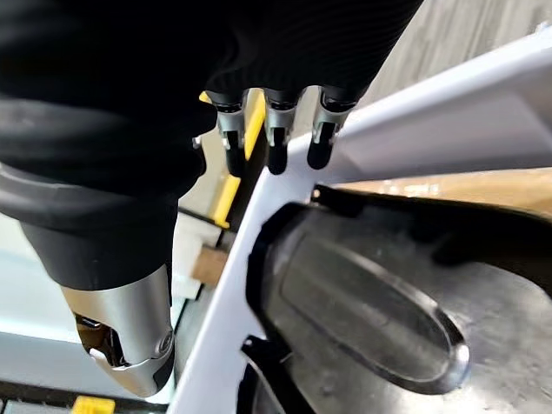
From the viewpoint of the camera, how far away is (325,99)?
0.121 metres

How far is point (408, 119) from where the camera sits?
17.6cm

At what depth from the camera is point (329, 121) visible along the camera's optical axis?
13.7 cm

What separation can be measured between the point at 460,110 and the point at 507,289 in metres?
0.096

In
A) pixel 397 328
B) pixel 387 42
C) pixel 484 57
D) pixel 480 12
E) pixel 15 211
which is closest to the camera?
pixel 15 211

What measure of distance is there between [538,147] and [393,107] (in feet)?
0.262

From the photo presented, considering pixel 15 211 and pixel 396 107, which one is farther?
pixel 396 107

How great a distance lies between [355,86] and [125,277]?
3.46 inches

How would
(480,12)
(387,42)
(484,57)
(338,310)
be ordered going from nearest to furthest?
1. (387,42)
2. (484,57)
3. (338,310)
4. (480,12)

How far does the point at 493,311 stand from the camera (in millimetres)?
139

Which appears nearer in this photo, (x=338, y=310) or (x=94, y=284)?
(x=94, y=284)

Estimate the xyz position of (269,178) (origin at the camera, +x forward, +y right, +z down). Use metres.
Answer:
(0.337, -0.008, -0.034)

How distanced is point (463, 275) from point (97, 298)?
17.2 centimetres

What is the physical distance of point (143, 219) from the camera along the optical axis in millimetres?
59

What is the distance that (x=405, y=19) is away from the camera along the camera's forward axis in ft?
0.228

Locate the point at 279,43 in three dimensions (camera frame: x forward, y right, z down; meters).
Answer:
(0.068, 0.001, -0.039)

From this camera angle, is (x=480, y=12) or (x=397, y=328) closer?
(x=397, y=328)

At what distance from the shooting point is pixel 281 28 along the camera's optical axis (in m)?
0.063

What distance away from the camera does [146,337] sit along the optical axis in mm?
79

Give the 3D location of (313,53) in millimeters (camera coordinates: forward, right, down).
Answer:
(73, 9, -39)

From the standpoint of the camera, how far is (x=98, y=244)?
5.8cm

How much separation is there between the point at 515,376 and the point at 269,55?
16.8cm

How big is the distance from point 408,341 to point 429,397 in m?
0.028
